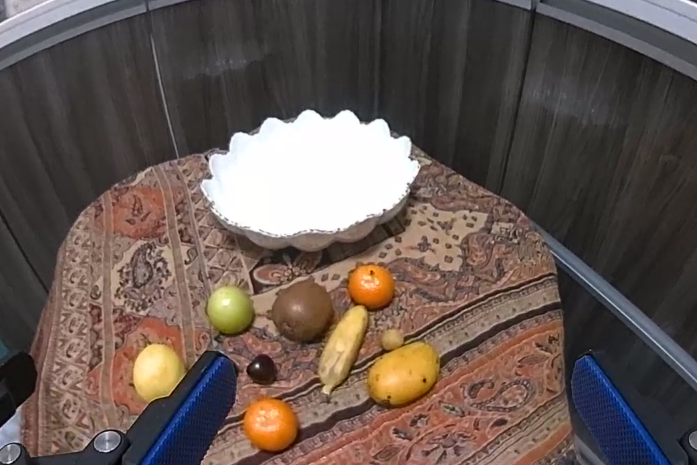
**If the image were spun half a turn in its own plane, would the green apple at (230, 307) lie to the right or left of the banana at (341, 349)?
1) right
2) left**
1) right

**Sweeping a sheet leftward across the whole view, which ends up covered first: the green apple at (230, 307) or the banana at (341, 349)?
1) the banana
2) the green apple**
1) the banana

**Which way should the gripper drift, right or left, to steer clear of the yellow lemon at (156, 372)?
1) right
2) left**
1) right

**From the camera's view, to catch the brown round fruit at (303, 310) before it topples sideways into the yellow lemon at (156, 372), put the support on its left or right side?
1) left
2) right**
1) left

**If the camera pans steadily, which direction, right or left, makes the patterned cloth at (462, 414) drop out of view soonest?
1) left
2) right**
1) left

